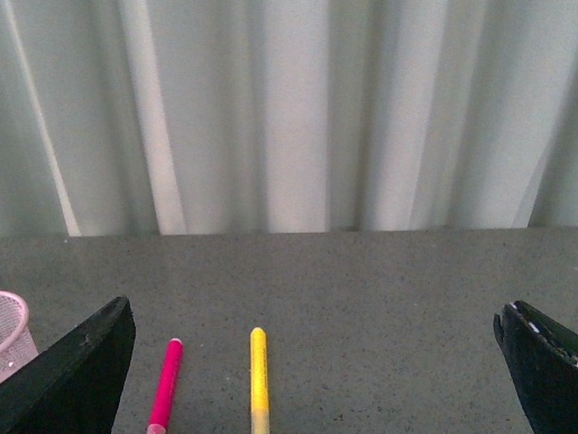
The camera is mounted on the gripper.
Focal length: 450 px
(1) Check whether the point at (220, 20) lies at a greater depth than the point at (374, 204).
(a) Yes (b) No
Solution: b
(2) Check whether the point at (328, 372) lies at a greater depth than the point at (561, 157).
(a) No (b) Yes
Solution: a
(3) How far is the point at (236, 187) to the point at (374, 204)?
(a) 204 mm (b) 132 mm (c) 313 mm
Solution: a
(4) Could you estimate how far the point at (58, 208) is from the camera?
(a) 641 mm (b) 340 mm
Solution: a
